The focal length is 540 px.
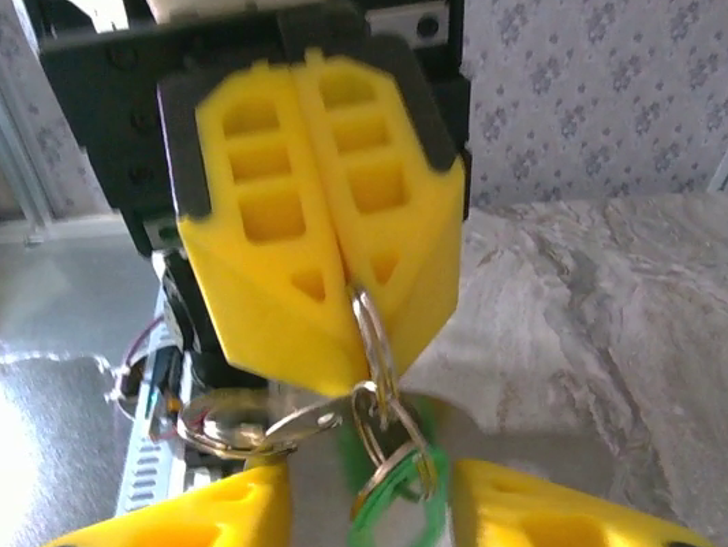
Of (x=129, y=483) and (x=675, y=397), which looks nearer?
(x=129, y=483)

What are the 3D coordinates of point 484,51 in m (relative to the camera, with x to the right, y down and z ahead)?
(0.150, -0.277, 0.670)

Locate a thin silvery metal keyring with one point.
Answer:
(370, 338)

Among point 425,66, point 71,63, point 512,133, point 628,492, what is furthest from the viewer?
point 512,133

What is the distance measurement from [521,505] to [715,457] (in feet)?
1.60

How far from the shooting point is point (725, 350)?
1.795ft

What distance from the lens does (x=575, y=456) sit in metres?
0.45

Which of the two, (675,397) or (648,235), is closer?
(675,397)

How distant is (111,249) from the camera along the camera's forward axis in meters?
0.66

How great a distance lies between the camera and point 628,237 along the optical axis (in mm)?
700

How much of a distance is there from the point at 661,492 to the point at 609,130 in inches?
20.84

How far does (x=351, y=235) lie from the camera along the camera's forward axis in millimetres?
88

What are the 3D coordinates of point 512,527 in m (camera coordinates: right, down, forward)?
(0.019, 0.033, 0.068)

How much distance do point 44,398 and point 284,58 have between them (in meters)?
0.49

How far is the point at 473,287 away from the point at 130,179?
51.8 centimetres

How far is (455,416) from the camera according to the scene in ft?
1.57

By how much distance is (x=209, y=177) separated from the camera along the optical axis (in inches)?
3.65

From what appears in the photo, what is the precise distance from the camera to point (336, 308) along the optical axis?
0.271 ft
